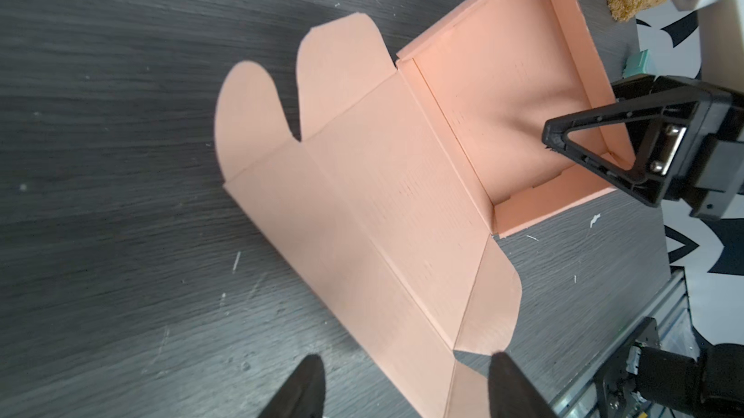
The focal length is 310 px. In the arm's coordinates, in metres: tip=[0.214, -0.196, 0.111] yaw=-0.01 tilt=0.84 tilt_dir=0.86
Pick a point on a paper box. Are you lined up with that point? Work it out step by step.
Paper box: pixel (421, 167)
Going straight down, the gripper lands at: (296, 315)
Error right in the image ≈ 0.069 m
Error up in the image ≈ 0.084 m
Image right, in the arm's axes = (cos(yaw), sin(yaw)) = (cos(-0.01), sin(-0.01)) = (1.000, -0.010)
Image up, in the arm's axes = (-sin(yaw), cos(yaw)) = (0.010, 1.000)
Move = error right × image right + error up × image up = 0.069 × (1.000, -0.010) + 0.084 × (0.010, 1.000) = (0.070, 0.083) m
New position = tip + move = (0.214, -0.196) + (0.070, 0.083) = (0.284, -0.113) m
Length of the move = √(0.070² + 0.083²) = 0.109 m
Lined up (within 0.02 m)? 0.109 ≥ 0.02, so no
